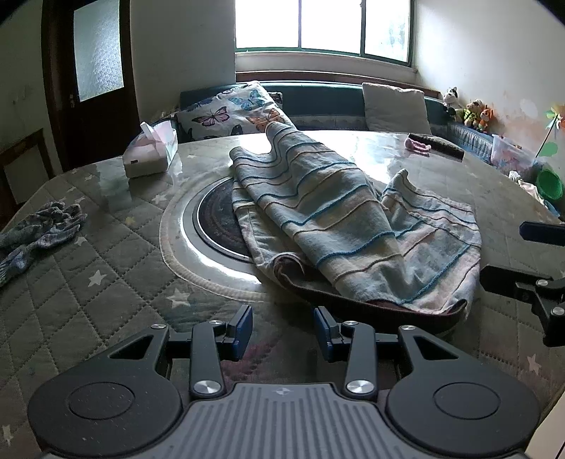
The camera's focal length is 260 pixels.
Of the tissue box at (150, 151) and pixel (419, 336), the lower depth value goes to pixel (419, 336).
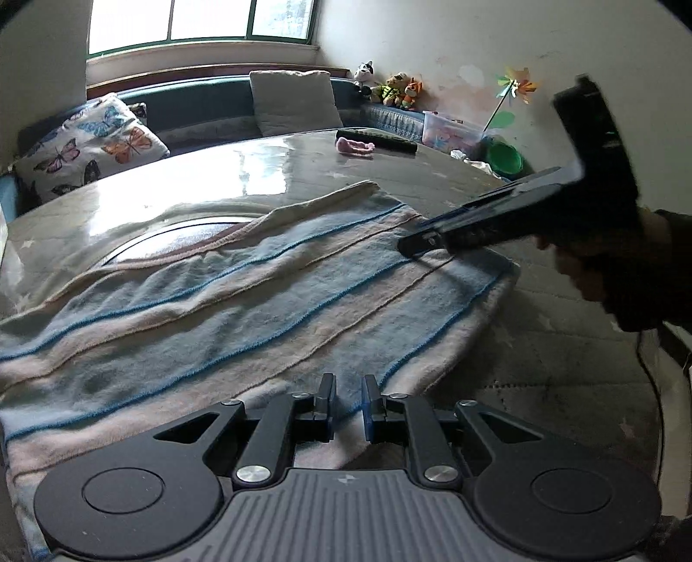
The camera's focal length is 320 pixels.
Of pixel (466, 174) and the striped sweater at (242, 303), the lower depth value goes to the striped sweater at (242, 303).
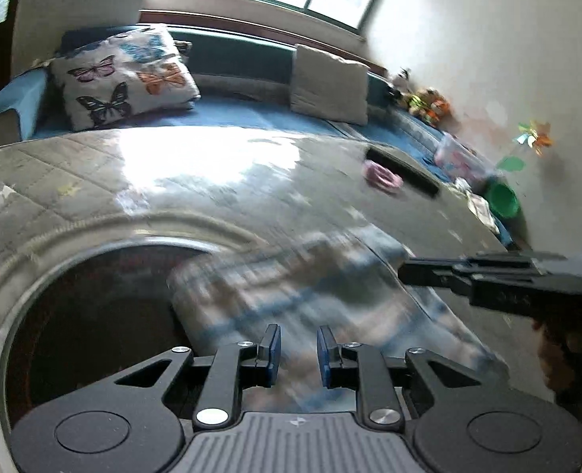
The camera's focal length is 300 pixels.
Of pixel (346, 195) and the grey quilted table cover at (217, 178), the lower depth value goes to the grey quilted table cover at (217, 178).
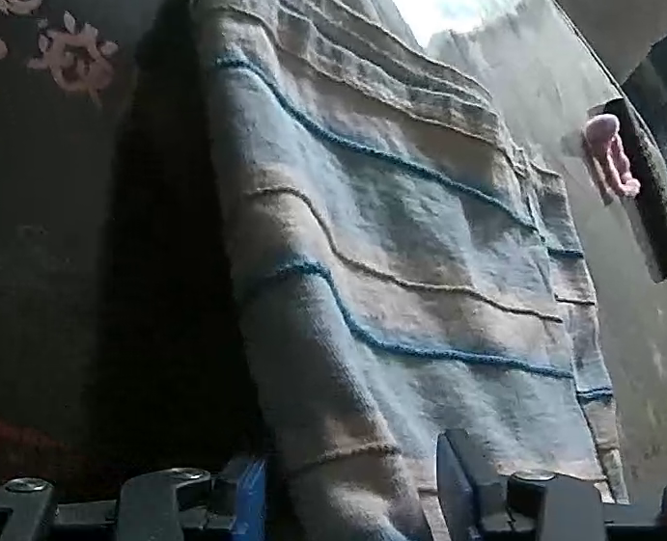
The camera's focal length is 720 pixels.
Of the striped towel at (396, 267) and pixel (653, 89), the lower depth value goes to the striped towel at (396, 267).
